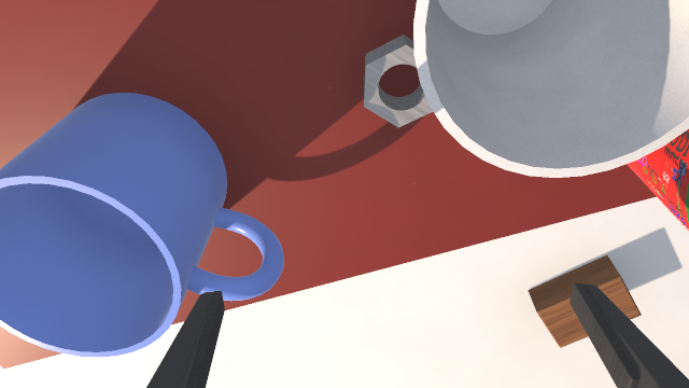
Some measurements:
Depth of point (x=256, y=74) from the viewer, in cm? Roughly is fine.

25

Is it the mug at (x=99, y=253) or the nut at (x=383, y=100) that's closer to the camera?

nut

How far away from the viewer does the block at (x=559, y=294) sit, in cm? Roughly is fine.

29

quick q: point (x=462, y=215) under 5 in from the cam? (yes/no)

no

